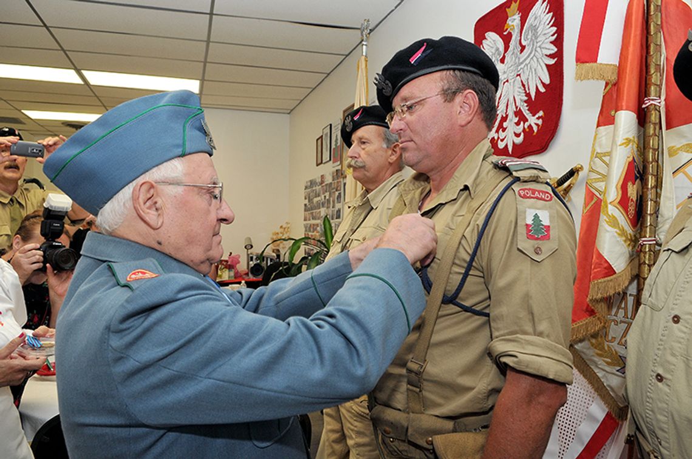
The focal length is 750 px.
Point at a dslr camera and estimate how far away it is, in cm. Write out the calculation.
Pixel: (55, 232)
Edge pixels: (53, 193), (59, 270)
Size in the image = √((59 - 53)² + (270 - 193)²) = 77 px
Actual size ≈ 23.9 cm
Distance from the camera = focal length · actual size / size in the image = 750 · 23.9 / 77 = 232.8 cm
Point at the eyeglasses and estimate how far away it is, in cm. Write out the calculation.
Pixel: (201, 185)
Edge pixels: (154, 182), (223, 191)
Size in the image = √((223 - 154)² + (191 - 182)²) = 70 px
Actual size ≈ 11.2 cm
Distance from the camera = focal length · actual size / size in the image = 750 · 11.2 / 70 = 120.0 cm
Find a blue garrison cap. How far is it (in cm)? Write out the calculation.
Pixel: (127, 146)
Edge pixels: (53, 182), (202, 110)
Size in the image = √((202 - 53)² + (182 - 110)²) = 165 px
Actual size ≈ 25.6 cm
Distance from the camera = focal length · actual size / size in the image = 750 · 25.6 / 165 = 116.4 cm
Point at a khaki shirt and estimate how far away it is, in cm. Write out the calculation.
Pixel: (492, 290)
Edge pixels: (463, 414), (519, 182)
Size in the image = √((519 - 463)² + (414 - 182)²) = 239 px
Actual size ≈ 44.5 cm
Distance from the camera = focal length · actual size / size in the image = 750 · 44.5 / 239 = 139.6 cm
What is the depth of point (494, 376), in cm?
140.4
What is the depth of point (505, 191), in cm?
142.5
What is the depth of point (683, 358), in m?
1.327
